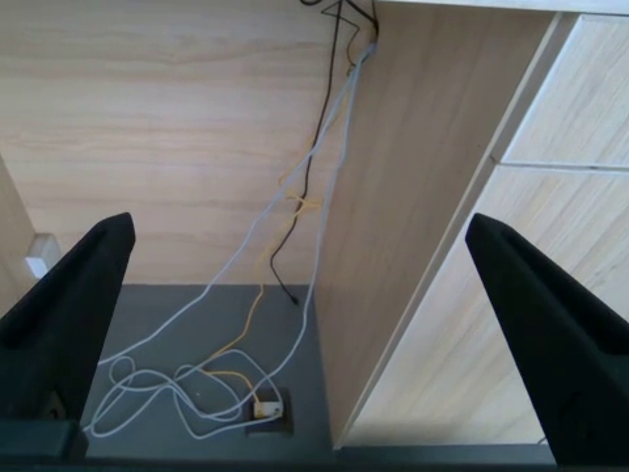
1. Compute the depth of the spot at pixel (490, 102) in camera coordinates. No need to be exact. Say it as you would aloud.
Forty-one centimetres
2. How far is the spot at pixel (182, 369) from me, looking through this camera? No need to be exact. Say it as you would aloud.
One hundred one centimetres
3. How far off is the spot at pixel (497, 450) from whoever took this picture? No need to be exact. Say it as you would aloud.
Eighty-eight centimetres
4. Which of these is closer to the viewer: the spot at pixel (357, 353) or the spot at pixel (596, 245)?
The spot at pixel (596, 245)
